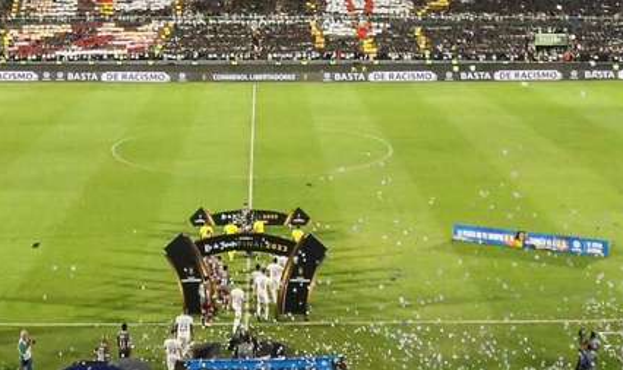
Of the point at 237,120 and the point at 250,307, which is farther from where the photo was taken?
the point at 237,120

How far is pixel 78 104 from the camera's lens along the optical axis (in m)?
61.9

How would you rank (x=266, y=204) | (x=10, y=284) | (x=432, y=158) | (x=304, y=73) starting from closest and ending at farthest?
(x=10, y=284) < (x=266, y=204) < (x=432, y=158) < (x=304, y=73)

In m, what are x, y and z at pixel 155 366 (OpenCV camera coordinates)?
(-3.22, 3.75, 24.37)

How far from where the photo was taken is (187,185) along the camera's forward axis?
40.5 m

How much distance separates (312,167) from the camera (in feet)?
143

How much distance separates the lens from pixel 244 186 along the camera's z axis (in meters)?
40.0

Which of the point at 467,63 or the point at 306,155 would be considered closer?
the point at 306,155

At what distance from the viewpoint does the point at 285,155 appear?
4614cm

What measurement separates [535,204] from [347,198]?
6.04 metres

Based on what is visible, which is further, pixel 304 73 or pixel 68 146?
pixel 304 73

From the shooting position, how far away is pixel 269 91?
68128 mm

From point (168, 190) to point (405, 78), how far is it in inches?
1390

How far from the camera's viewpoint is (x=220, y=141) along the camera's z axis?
163ft

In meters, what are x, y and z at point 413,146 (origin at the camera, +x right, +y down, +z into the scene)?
(4.12, -1.54, 48.38)

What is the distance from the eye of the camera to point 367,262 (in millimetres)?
31837

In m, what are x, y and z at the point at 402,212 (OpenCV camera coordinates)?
(2.86, 0.87, 37.32)

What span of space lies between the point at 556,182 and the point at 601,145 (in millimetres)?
8150

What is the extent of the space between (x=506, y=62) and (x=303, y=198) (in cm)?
3977

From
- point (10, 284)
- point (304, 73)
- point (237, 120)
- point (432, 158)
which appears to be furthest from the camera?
point (304, 73)

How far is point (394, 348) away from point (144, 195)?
1591cm

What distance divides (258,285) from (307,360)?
9.83 metres

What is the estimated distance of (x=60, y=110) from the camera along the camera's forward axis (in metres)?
59.5
